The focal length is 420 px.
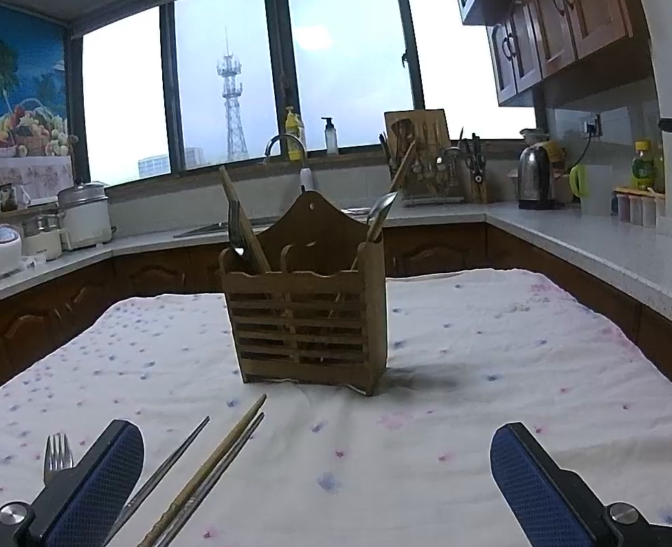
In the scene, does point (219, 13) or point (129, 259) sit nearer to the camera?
point (129, 259)

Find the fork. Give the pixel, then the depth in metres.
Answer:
(58, 456), 0.280 metres

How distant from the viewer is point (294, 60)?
7.118ft

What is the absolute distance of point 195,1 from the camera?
2.070m

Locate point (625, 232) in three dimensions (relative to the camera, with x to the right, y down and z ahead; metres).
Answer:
(0.693, -0.109, 0.835)

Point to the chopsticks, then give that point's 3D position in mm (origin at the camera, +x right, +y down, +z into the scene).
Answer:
(196, 494), at (-95, 151, 250)

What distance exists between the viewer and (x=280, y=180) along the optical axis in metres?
2.108

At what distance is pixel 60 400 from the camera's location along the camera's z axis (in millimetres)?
386

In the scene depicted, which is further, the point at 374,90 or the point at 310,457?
the point at 374,90

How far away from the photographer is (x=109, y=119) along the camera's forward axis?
2234mm

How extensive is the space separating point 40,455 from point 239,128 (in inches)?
87.42

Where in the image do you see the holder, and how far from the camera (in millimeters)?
(309,318), 386 millimeters

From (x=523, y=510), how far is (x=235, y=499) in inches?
8.62

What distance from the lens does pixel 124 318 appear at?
0.674 m

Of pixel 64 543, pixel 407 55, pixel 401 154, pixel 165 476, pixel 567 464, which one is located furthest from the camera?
pixel 407 55

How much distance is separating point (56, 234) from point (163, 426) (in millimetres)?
1621

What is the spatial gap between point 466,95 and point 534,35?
830 mm

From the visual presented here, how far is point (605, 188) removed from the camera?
1.202 m

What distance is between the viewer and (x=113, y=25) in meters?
2.080

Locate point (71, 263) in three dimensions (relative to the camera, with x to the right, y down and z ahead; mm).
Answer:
(-981, -52, 1356)
